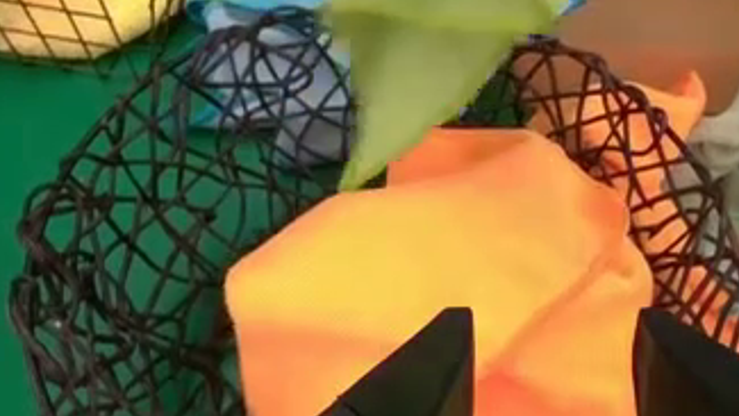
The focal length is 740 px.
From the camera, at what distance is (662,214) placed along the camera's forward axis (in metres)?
0.380

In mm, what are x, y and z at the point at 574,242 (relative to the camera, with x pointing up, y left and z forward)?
(-14, -85, 297)

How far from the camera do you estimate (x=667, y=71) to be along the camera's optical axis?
461 mm

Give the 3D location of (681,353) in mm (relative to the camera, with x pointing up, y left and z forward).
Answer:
(-17, -37, 83)

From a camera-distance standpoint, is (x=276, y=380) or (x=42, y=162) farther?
(x=42, y=162)

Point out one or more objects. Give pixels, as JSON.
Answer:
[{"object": "orange towel", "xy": [439, 298]}, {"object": "square wire basket", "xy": [73, 3]}]

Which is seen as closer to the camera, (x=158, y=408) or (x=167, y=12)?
(x=158, y=408)

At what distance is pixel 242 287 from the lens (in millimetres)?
294

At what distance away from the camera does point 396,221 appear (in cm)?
29.4

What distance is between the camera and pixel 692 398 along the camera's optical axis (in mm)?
77

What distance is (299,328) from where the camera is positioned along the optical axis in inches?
11.41

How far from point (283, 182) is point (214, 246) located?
0.057 metres

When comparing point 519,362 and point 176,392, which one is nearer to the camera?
point 519,362

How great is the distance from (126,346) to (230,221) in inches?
4.27

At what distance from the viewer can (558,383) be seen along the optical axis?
0.298m

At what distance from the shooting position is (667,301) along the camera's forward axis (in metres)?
0.358

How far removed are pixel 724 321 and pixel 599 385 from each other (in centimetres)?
6.6

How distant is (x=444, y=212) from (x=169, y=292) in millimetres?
184
